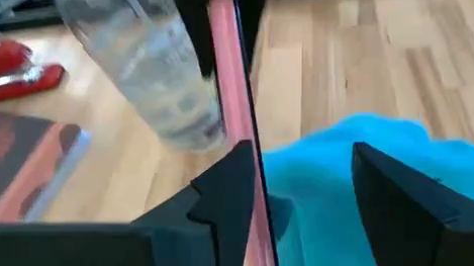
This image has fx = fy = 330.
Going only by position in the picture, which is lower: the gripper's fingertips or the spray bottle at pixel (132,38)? the gripper's fingertips
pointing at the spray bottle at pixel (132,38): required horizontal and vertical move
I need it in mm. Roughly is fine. left: 102 mm / up: 23 mm
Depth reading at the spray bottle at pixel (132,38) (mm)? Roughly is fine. around 207 mm
